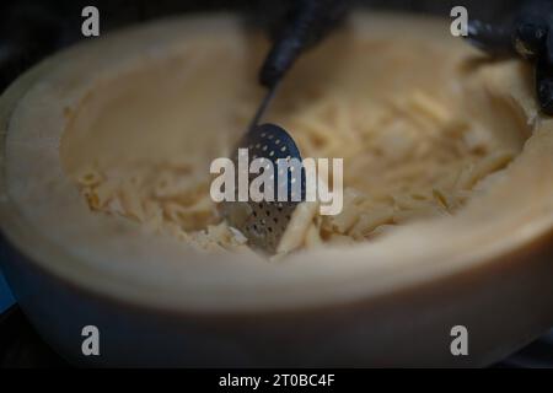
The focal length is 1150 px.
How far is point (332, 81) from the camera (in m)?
1.072
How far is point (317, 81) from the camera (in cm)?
107.2
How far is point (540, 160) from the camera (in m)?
0.844
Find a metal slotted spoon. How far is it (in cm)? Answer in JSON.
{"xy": [264, 211], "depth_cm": 91.6}
